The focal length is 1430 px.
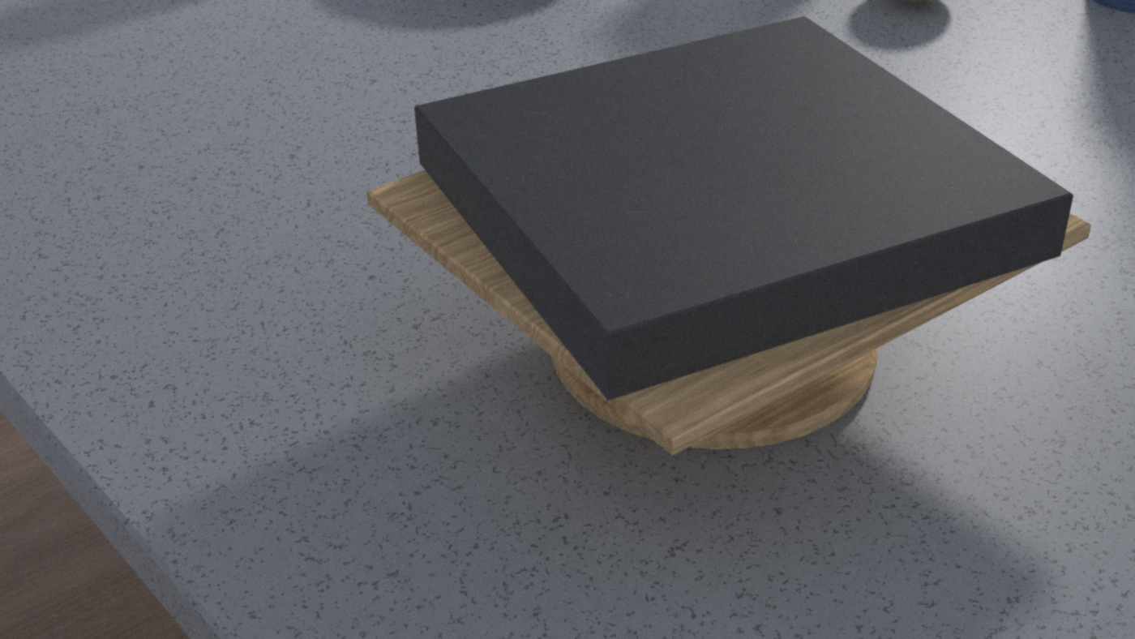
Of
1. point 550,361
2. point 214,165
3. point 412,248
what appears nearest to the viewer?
point 550,361

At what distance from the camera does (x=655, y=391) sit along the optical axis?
472mm

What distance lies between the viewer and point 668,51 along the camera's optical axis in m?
0.617

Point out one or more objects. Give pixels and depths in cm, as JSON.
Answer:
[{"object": "box", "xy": [730, 198], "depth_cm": 51.7}]

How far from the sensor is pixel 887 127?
0.557 m

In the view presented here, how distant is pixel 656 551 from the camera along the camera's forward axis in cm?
50.9

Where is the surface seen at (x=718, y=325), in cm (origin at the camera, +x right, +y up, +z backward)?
(5.0, -0.2, -47.1)

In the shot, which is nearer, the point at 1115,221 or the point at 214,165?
the point at 1115,221

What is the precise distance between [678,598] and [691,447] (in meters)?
0.077

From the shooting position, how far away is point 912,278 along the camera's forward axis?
0.500 meters

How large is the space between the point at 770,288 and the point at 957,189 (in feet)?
0.310

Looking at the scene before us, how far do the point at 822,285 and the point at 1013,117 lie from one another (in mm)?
336

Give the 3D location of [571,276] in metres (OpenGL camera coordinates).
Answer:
(0.001, 0.015, -0.478)

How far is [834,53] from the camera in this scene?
0.612m

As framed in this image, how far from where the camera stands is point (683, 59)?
61.0 cm

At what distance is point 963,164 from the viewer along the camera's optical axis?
0.533 m

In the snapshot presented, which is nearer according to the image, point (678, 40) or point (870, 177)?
point (870, 177)

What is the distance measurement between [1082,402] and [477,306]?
0.257m
